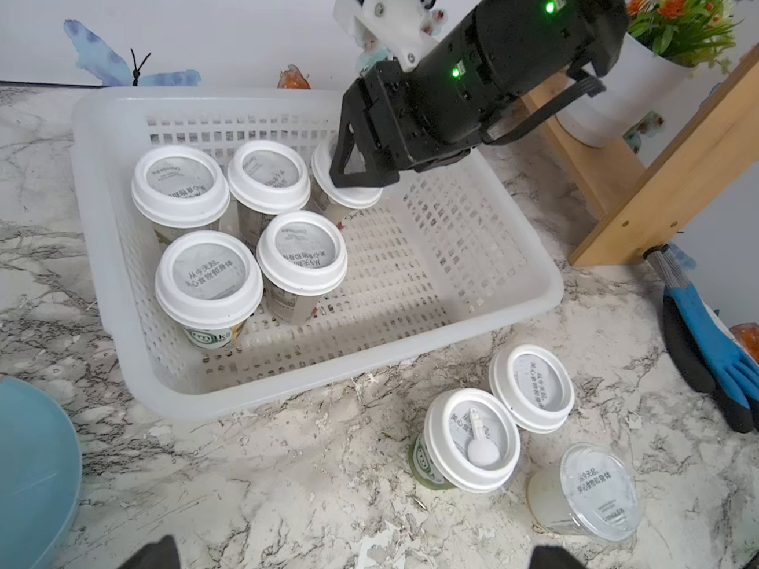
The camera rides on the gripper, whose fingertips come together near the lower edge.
gripper has to go left to reach the white basket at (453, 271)?
No
In this picture, the yogurt cup at (209, 279) is left of the gripper or right?
Left!
Vertical misalignment, gripper frame, to the yogurt cup at (209, 279): how much and which way?
Jog 5 mm up.
How far ahead along the tool axis is the yogurt cup at (209, 279) from the TCP?
189 mm more.
